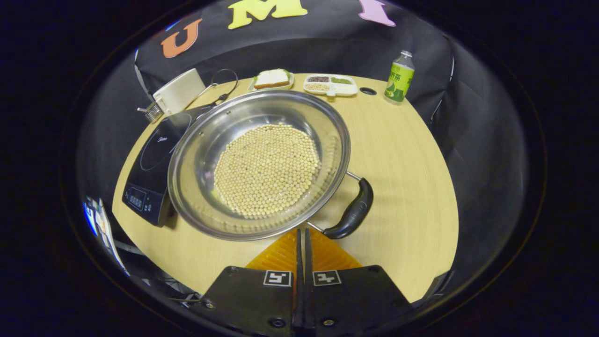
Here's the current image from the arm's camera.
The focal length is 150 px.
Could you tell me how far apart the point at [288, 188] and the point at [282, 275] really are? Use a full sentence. Between the point at [288, 188] and the point at [282, 275], the distance is 153 millimetres.
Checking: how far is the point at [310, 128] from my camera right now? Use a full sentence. The distance from the camera to the point at [310, 128] is 237 millimetres.
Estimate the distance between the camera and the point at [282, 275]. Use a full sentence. The distance from the camera to the point at [282, 275] is 63 millimetres.
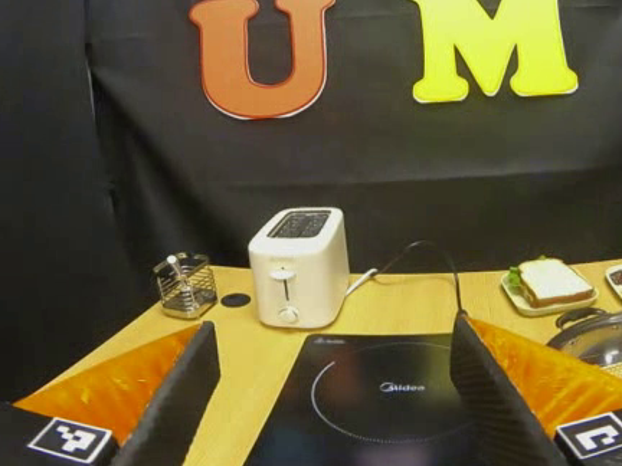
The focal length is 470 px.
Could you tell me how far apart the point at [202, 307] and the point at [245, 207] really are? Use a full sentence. Between the point at [202, 307] and the point at [245, 207], the distance is 291 millimetres.
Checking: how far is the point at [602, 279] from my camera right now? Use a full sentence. The distance from the camera to the point at [602, 279] is 683 millimetres.
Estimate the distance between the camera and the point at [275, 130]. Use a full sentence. The distance from the camera to the point at [275, 130] is 894 millimetres.
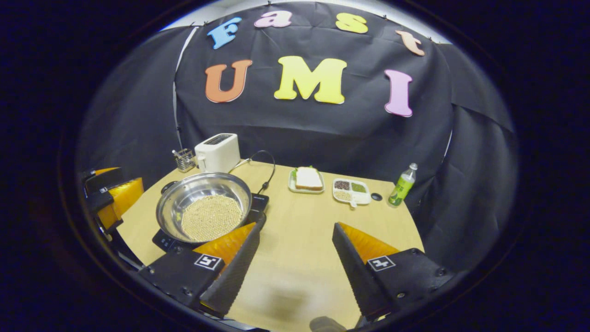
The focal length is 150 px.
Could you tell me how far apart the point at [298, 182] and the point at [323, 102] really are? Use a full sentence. Between the point at [298, 182] and the point at [323, 102], the distance is 481 millimetres.
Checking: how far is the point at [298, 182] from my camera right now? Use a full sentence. The distance from the camera to the point at [298, 182] is 591 millimetres.
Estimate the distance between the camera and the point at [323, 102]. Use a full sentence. The distance from the camera to the point at [323, 102] is 687 millimetres.
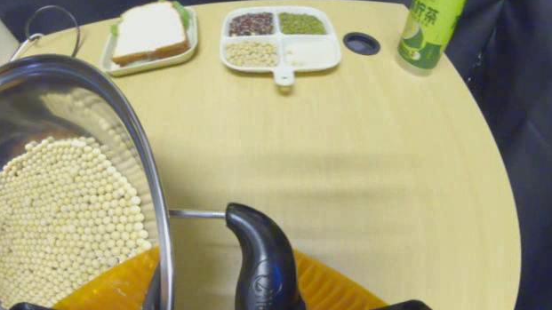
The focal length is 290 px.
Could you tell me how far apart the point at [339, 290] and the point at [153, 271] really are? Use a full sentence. Between the point at [339, 290] and the point at [153, 271], the distance is 77 millimetres.
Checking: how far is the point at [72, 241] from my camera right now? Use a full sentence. The distance from the camera to the point at [72, 241] is 155 millimetres.
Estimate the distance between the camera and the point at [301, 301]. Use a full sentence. The distance from the camera to the point at [301, 301] is 93 millimetres.
